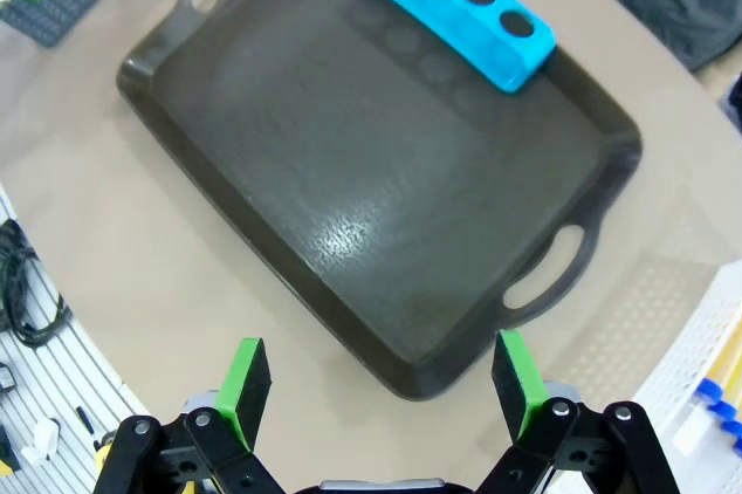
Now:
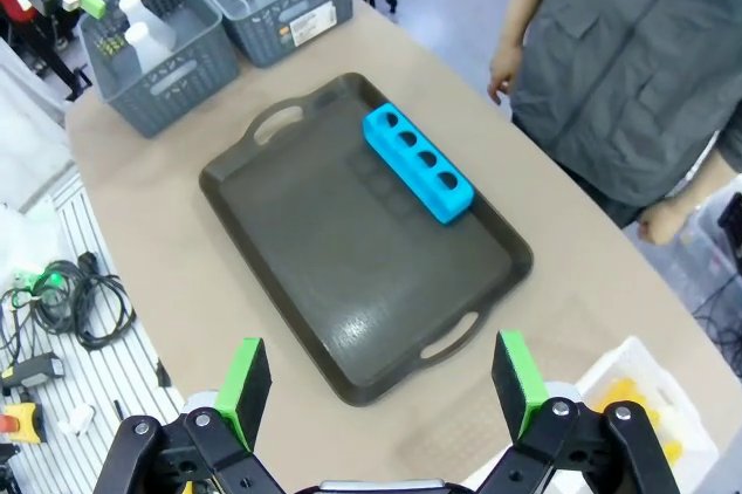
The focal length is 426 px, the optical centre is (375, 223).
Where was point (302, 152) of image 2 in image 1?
[269, 13]
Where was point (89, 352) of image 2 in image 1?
[35, 351]
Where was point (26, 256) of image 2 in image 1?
out of view
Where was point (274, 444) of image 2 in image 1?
[299, 466]
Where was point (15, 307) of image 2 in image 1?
out of view
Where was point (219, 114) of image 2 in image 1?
out of view
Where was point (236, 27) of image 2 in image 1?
out of view
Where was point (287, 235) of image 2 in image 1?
[262, 139]
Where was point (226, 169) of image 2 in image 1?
[156, 56]
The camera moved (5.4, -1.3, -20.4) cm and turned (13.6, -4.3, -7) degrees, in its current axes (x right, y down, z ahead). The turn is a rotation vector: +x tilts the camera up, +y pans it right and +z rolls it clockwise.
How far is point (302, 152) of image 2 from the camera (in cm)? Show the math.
Match in image 1: (269, 13)
Lens distortion: too large to triangulate
Depth by eye ≈ 59.5 cm
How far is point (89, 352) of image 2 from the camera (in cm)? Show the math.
Match in image 1: (35, 351)
Lens distortion: too large to triangulate
Depth by eye ≈ 64.3 cm
